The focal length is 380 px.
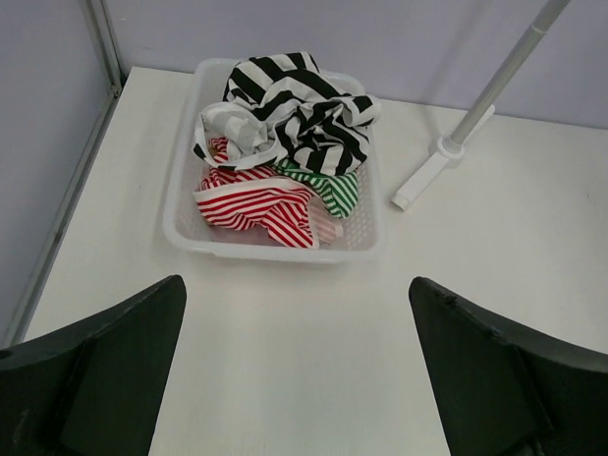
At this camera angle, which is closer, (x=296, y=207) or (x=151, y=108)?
(x=296, y=207)

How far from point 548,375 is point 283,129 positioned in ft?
1.468

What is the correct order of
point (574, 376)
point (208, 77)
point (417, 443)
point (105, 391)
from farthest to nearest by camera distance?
point (208, 77) → point (417, 443) → point (105, 391) → point (574, 376)

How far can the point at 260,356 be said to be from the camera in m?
0.467

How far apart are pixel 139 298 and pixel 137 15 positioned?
0.689m

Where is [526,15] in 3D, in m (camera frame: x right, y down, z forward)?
(0.375, -0.357, 0.640)

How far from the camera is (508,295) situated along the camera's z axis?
1.872 ft

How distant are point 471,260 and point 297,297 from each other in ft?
0.938

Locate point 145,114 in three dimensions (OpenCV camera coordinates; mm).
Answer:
(-270, -194, 656)

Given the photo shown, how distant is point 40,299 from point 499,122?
865mm

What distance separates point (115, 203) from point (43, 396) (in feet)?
1.771

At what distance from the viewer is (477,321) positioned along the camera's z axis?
0.095 metres

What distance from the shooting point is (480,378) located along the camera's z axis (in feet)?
0.299

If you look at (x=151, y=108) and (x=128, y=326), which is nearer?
(x=128, y=326)

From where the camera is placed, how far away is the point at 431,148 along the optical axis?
70.7cm

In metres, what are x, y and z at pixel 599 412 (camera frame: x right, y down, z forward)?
(0.044, 0.028, 0.056)

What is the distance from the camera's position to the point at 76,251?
1.653 feet

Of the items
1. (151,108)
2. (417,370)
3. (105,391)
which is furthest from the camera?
(151,108)

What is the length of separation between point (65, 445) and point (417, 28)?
0.742 meters

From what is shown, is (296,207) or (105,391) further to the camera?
(296,207)

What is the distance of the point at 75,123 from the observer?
61.0 cm

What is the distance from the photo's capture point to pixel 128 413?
0.319 ft

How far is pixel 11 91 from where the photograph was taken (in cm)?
44.9
